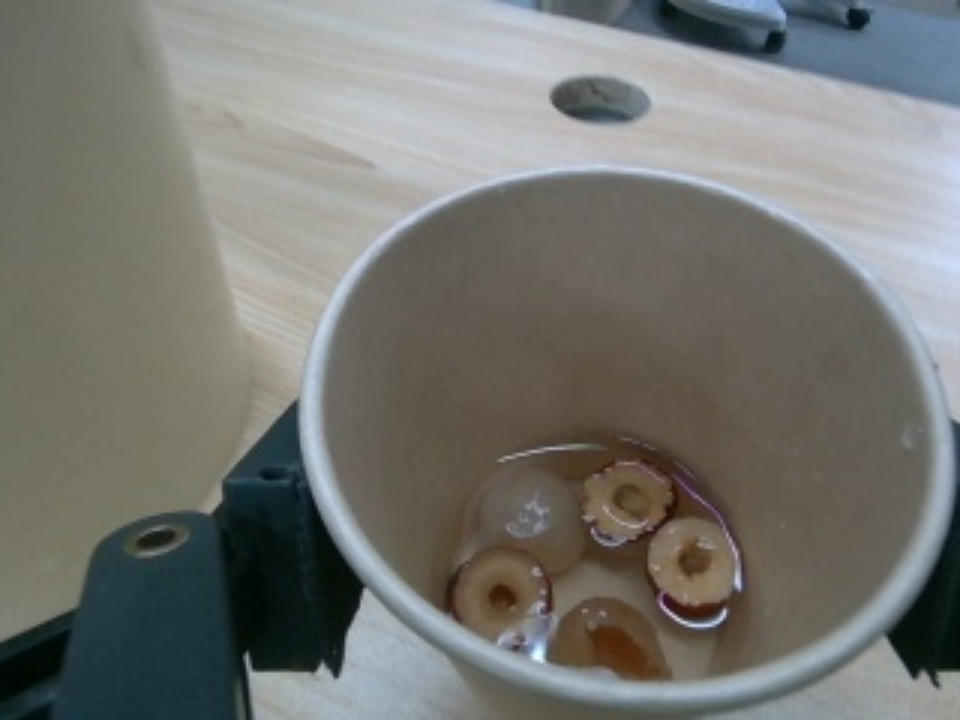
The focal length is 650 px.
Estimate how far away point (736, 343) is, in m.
0.106
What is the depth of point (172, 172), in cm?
13.5
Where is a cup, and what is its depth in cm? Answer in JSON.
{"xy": [589, 301], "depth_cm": 11.6}
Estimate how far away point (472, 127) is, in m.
0.298
